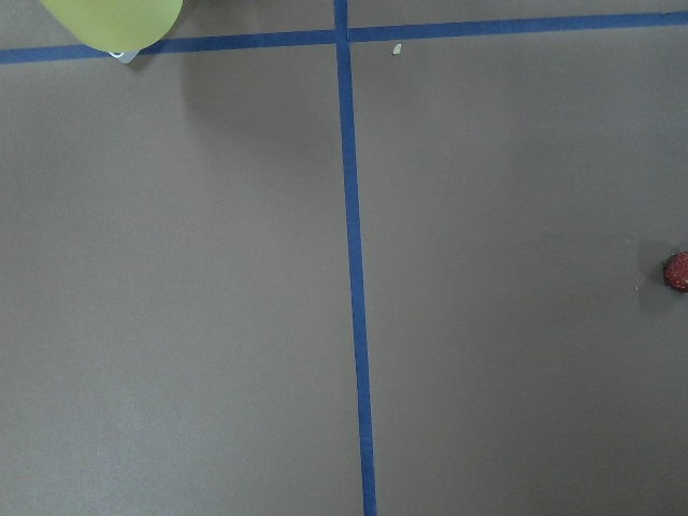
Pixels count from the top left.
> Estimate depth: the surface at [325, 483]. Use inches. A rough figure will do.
About 15 in
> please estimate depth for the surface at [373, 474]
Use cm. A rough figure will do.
About 39 cm
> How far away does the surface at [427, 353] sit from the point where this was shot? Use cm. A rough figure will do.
About 38 cm
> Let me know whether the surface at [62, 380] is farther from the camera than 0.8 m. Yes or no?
No
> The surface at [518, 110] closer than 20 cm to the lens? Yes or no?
No
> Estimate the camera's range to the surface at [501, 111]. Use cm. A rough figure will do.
About 37 cm
